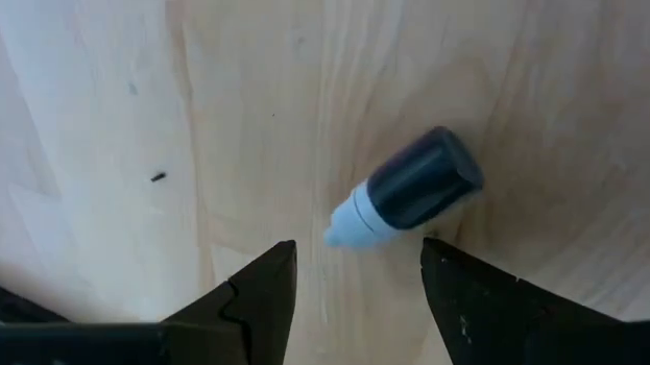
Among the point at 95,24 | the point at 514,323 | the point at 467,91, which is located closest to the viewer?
the point at 514,323

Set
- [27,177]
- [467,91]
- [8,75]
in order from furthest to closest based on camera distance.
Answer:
[27,177], [8,75], [467,91]

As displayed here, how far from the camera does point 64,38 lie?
0.121m

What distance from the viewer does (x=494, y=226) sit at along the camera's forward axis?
92 mm

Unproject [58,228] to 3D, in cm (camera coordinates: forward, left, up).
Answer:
(17.4, 13.9, -2.4)

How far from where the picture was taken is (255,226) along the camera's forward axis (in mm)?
124

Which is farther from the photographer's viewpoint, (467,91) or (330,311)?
(330,311)

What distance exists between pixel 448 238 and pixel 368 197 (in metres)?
0.030

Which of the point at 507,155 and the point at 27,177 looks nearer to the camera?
the point at 507,155

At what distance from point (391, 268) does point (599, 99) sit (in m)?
0.070

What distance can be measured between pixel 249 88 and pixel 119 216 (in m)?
0.095

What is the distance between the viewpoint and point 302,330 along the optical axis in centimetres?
13.8

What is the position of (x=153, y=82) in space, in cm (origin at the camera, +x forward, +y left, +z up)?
(11.5, 5.8, 3.4)

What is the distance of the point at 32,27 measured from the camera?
0.409 feet

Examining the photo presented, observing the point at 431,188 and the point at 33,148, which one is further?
the point at 33,148

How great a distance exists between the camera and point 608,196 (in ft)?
0.262

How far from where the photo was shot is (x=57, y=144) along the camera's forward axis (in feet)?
0.481

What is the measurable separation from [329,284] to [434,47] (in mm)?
85

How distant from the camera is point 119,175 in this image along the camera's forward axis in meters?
0.140

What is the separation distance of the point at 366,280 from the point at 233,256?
2.16 inches

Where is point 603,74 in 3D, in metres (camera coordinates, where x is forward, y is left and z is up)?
(0.071, -0.059, 0.023)

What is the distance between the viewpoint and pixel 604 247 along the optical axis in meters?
0.085

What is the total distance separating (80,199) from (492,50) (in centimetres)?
17.6
